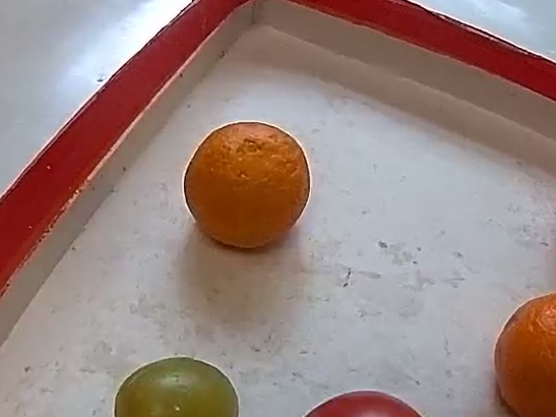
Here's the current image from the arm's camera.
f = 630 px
What is the distance between the smaller orange @ (247, 182) and the green grape @ (174, 408), measured point to point, in m? No need to be exact.
Answer: 0.06m
What width must the gripper clear to close on the smaller orange @ (247, 182), in m? No need to be exact.
Answer: 0.03m
